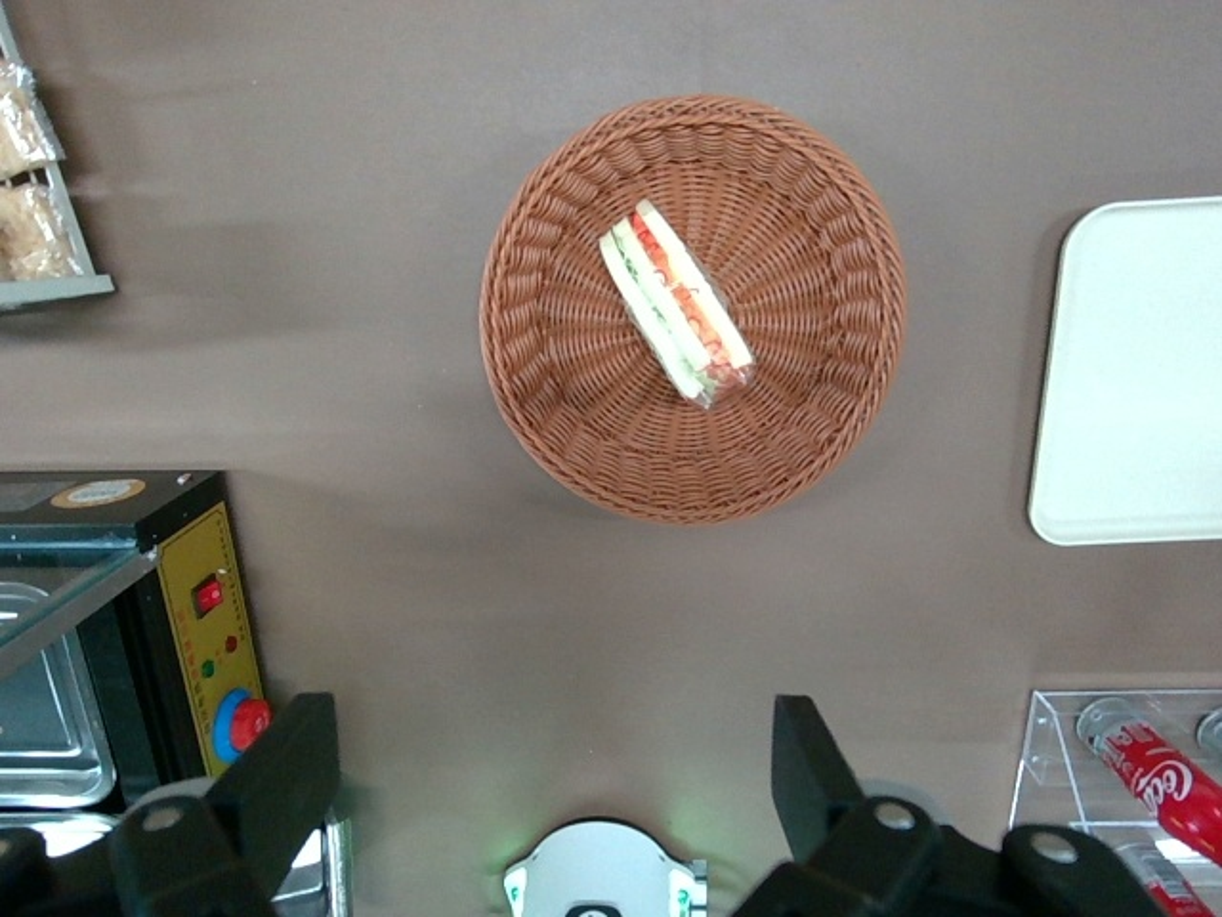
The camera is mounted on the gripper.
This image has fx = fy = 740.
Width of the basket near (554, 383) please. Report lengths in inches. 11.4 inches
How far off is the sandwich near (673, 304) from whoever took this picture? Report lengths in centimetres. 46.9 centimetres
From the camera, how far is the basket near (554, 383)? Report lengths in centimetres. 56.9 centimetres
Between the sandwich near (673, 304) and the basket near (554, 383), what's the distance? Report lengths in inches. 5.3 inches
